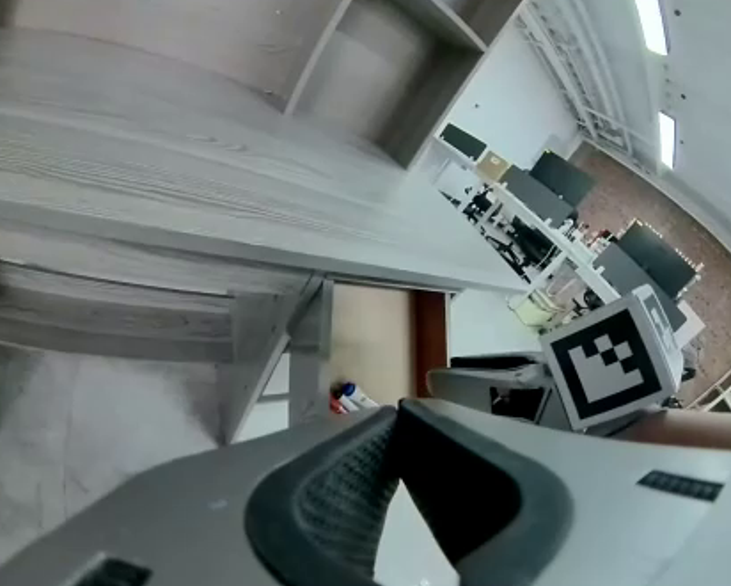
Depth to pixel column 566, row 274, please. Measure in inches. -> Somewhere near 76.3 inches.
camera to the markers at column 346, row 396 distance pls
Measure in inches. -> 11.7 inches, roughly.
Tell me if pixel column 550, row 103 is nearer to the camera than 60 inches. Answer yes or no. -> no
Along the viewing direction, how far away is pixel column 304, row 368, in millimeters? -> About 262 millimeters.
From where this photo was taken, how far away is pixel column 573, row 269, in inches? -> Maybe 73.6 inches.
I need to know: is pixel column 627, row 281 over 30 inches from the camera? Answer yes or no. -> yes
